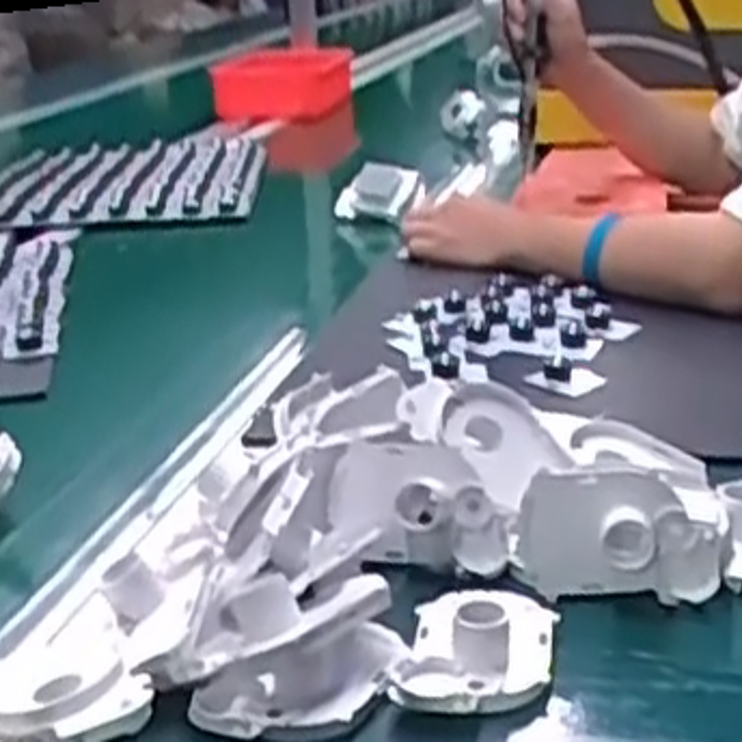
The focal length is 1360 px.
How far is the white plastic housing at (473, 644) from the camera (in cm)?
63.9
